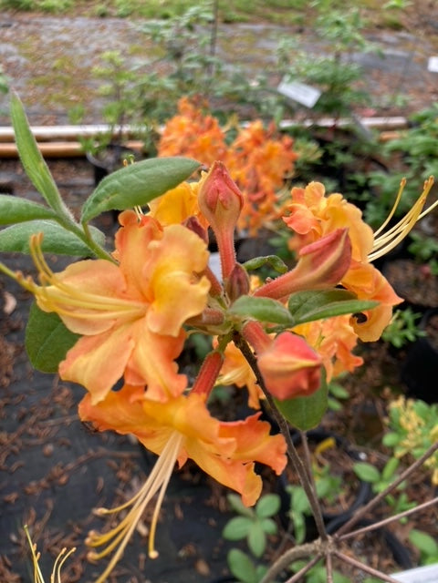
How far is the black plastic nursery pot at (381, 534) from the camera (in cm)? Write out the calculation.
Edges: (324, 516), (411, 557)
Actual span ~ 11.5 cm
Apparent span = sqrt((411 - 324)**2 + (557 - 516)**2) = 96 px
Focal length ~ 450 px
Depth = focal length * actual span / apparent span = 450 * 11.5 / 96 = 53.9 cm
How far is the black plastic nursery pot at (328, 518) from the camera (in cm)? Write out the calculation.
Edges: (315, 430), (315, 537)
Actual span ~ 13.9 cm
Apparent span = 537 - 430 = 107 px
Depth = focal length * actual span / apparent span = 450 * 13.9 / 107 = 58.5 cm
